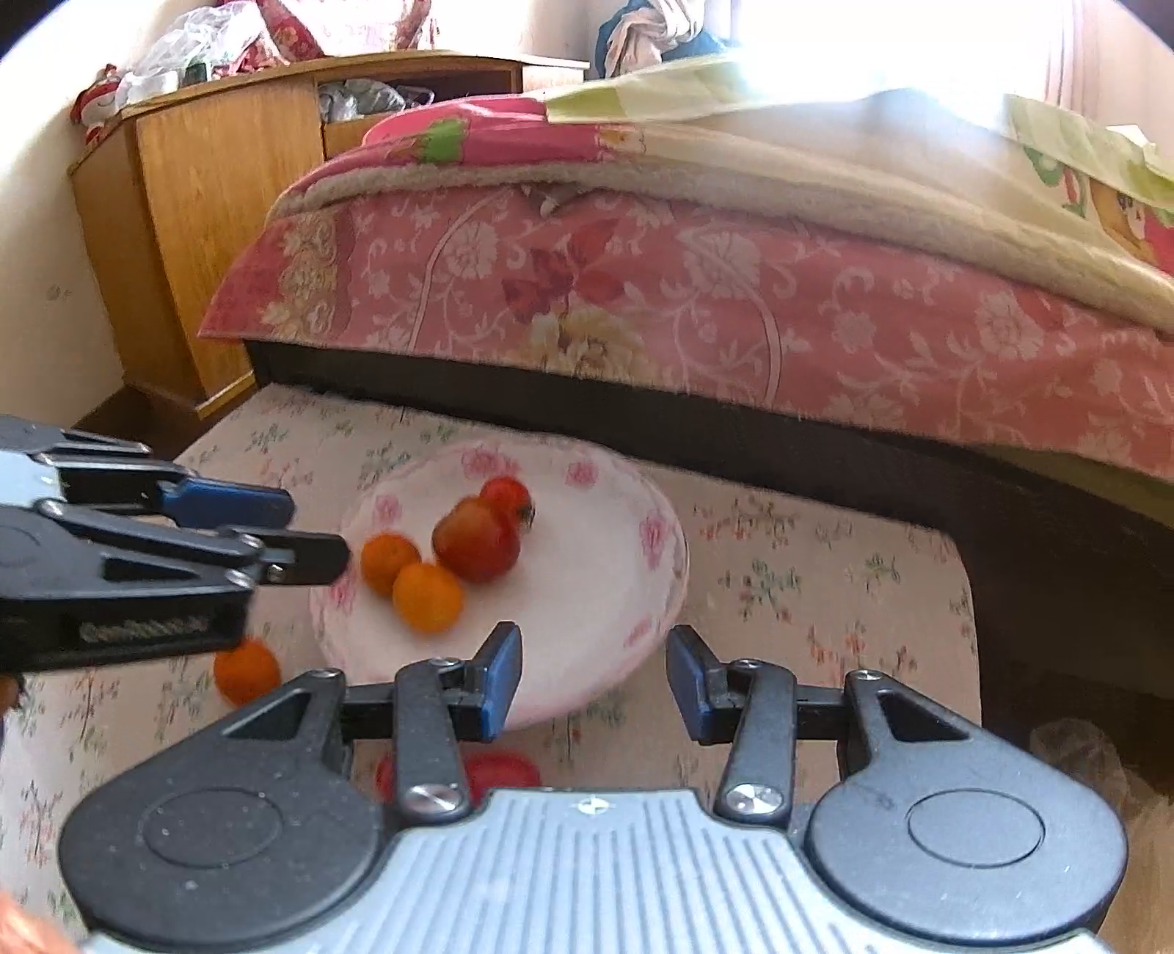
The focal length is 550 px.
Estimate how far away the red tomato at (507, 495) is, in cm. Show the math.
Physical span ≈ 3.1 cm
Endpoints: (488, 480), (533, 516)
Apparent span = sqrt((533 - 488)^2 + (516 - 480)^2) = 58 px
Distance = focal length * physical span / apparent span = 550 * 3.1 / 58 = 29.4 cm
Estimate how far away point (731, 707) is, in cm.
9.4
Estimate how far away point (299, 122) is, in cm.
65.6
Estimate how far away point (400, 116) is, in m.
0.353
